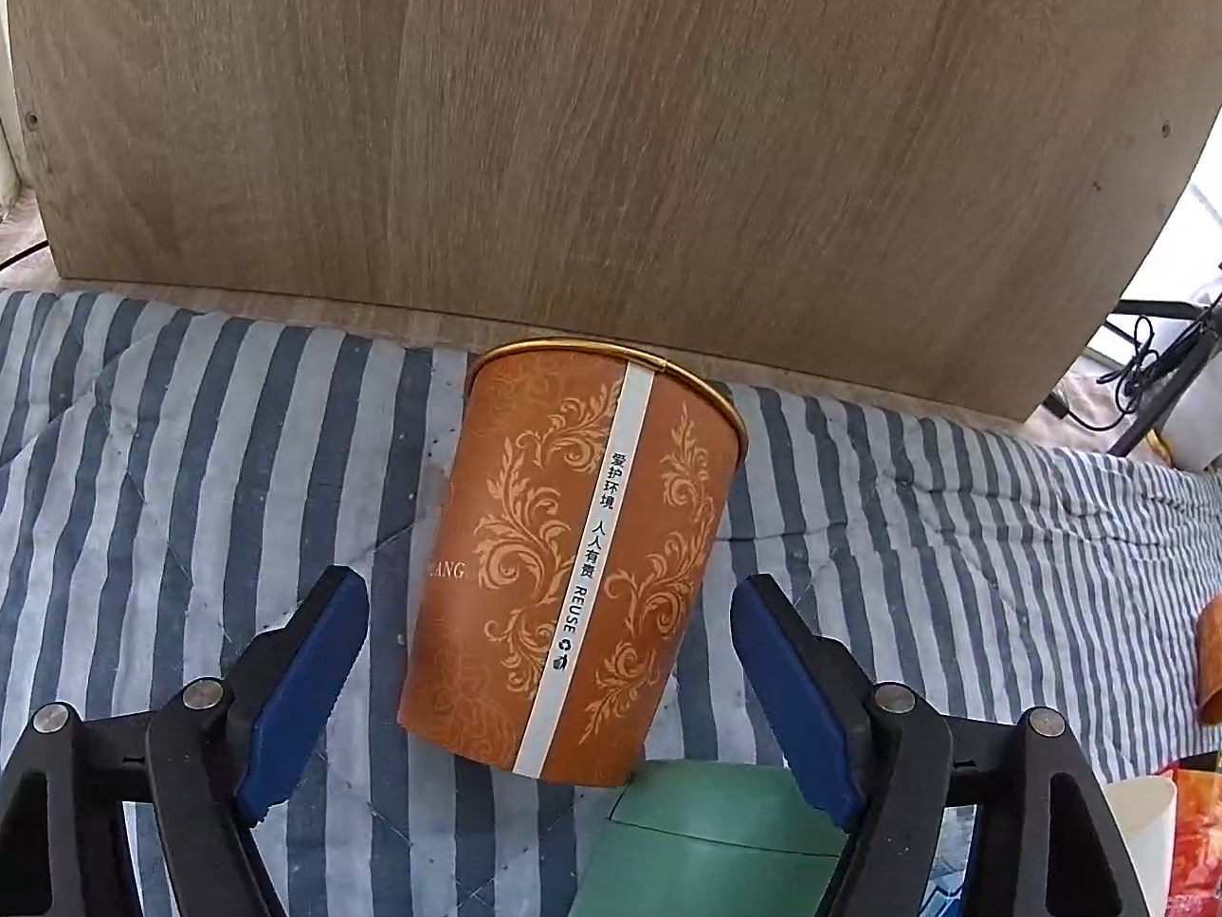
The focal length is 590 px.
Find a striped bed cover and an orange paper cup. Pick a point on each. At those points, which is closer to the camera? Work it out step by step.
Striped bed cover: pixel (118, 490), depth ~ 18.4 cm
Orange paper cup: pixel (596, 456), depth ~ 11.1 cm
Depths: 11.1 < 18.4
Closer: orange paper cup
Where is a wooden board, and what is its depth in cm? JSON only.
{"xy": [849, 75], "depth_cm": 18.5}
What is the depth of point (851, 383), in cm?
32.5
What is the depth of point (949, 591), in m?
0.241
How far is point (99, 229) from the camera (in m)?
0.237
